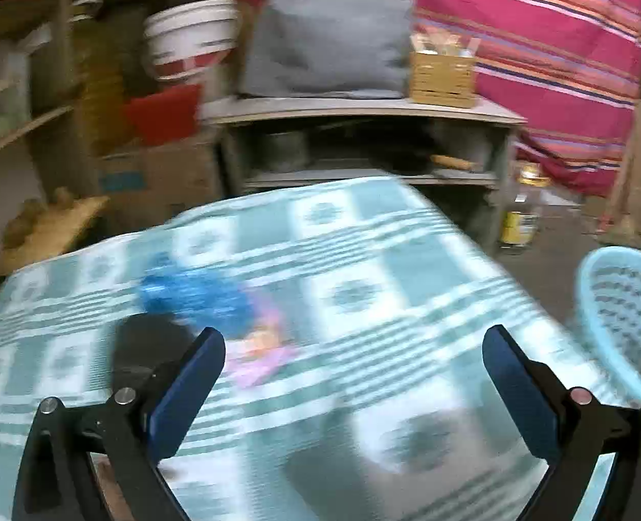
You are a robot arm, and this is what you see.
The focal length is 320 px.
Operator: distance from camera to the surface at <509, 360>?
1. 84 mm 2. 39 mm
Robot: 1
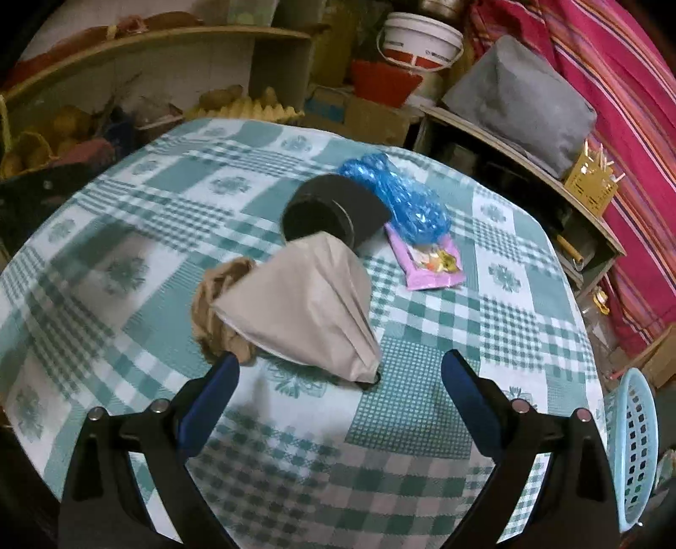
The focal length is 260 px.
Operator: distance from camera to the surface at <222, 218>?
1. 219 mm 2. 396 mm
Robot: 1
